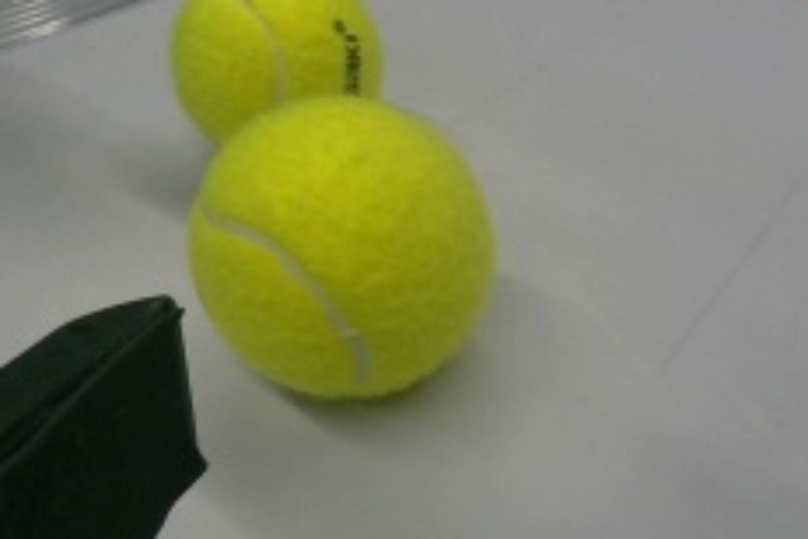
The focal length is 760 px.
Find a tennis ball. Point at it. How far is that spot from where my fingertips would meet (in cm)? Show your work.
Where the fingertips would meet: at (558, 359), depth ≈ 11.2 cm
Tennis ball: at (344, 243), depth ≈ 14.0 cm
Ahead = object depth - fingertip depth = 14.0 - 11.2 = 2.8 cm
Right of the fingertips ≈ -3.7 cm
Down from the fingertips ≈ -1.9 cm
Distance = √(ahead² + right² + down²) = √(2.8² + (-3.7)² + (-1.9)²) = 5.0 cm
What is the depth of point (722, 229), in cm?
23.4
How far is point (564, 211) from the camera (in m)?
0.241
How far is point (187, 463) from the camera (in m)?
0.088
